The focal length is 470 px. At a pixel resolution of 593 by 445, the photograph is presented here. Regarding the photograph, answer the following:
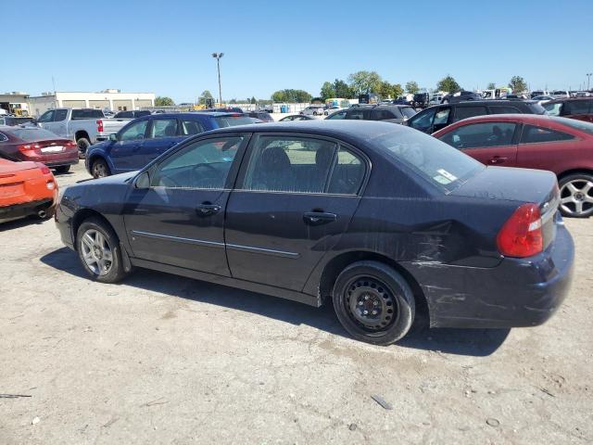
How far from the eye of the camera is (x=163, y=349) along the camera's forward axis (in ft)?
11.6

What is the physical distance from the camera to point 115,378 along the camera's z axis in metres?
3.18

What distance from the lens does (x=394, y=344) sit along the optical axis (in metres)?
3.46

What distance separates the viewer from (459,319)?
3117 millimetres

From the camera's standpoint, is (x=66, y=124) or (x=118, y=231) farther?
(x=66, y=124)

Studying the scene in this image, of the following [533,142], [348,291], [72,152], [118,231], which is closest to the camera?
[348,291]

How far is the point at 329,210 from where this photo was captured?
3373mm

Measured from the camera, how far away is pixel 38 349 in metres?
3.62

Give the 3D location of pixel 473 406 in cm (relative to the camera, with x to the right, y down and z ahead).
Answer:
(103, 107, 274)

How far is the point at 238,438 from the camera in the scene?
256cm

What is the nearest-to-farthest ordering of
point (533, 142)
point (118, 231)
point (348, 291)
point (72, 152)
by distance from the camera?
point (348, 291)
point (118, 231)
point (533, 142)
point (72, 152)

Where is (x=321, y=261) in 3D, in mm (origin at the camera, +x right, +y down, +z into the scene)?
(187, 290, 3451)

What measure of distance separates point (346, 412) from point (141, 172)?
2.96 metres

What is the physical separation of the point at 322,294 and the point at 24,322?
8.69ft

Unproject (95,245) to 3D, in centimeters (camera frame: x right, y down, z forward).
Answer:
(-208, 24, 488)

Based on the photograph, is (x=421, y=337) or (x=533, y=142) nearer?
(x=421, y=337)

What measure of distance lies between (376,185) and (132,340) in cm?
224

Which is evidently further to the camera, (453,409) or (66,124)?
(66,124)

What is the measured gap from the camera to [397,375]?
309cm

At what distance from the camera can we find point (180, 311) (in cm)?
420

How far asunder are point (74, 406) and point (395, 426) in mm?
1944

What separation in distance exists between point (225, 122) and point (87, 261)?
458cm

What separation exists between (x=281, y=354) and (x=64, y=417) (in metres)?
1.42
